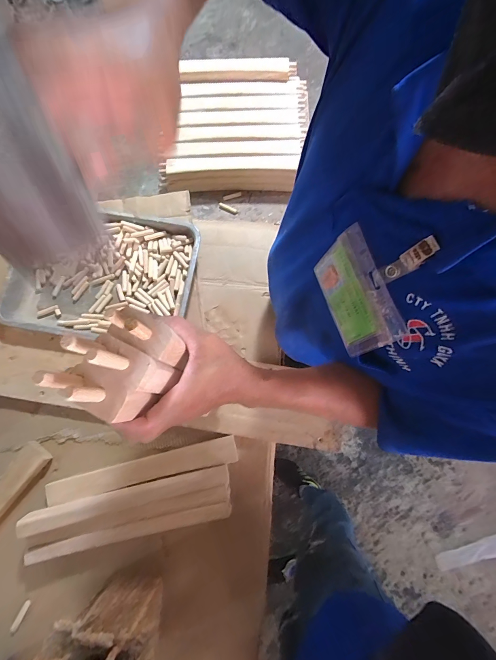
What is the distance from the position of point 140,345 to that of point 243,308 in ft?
1.50

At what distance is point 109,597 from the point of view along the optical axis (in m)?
0.51

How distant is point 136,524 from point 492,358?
602mm

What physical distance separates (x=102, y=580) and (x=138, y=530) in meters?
0.13

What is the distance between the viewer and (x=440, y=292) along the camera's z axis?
209 mm

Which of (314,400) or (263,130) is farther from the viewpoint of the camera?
(263,130)

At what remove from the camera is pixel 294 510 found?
4.293 ft

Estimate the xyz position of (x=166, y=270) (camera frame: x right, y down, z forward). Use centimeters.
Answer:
(-18.1, -13.2, 68.6)

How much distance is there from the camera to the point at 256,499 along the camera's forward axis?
1.944 feet

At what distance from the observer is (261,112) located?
862 mm

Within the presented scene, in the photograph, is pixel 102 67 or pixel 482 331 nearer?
pixel 102 67

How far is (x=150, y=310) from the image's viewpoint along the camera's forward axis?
67.6 centimetres

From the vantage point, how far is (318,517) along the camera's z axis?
89.3 centimetres

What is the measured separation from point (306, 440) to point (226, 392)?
0.35 metres

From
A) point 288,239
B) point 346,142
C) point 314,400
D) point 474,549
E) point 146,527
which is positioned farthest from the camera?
point 474,549

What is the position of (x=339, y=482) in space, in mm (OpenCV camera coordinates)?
(397, 661, 1333)

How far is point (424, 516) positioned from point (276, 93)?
166.2cm

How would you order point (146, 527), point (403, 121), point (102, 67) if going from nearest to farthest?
point (102, 67), point (403, 121), point (146, 527)

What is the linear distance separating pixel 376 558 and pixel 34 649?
47.96 inches

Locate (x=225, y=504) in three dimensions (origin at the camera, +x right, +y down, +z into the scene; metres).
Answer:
(-0.040, 0.319, 0.560)

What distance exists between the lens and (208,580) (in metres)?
0.57

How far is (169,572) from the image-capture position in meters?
0.57

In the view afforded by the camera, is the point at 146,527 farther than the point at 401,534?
No
